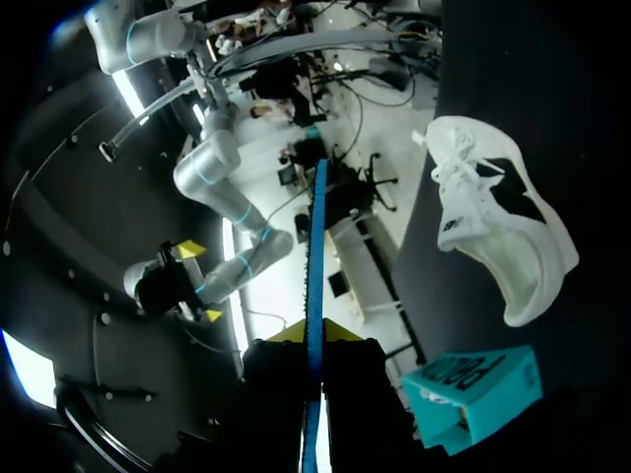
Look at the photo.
In this image, the depth of the point at (223, 155) is roughly 0.44 m.
Looking through the camera, the point at (215, 290) is about 0.52 m away.
The z-distance from the camera to the point at (259, 295) is 3.33 m.
In this photo, of the point at (149, 194) and the point at (308, 142), the one closer to the camera is the point at (149, 194).
The point at (413, 361) is at a depth of 2.42 m.
